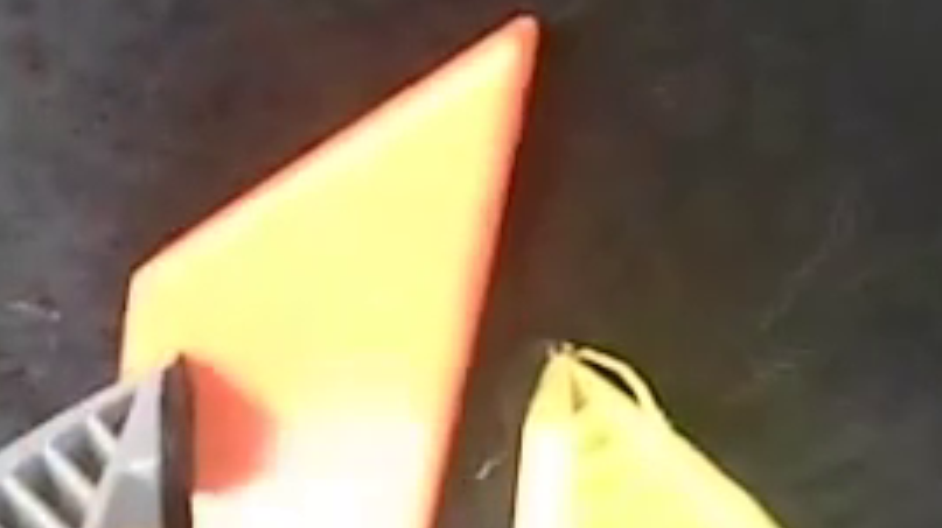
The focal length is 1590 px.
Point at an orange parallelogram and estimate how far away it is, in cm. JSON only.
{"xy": [351, 309], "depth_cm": 12.1}
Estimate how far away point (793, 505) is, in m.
0.129
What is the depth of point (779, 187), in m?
0.119
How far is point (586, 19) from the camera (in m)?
0.116
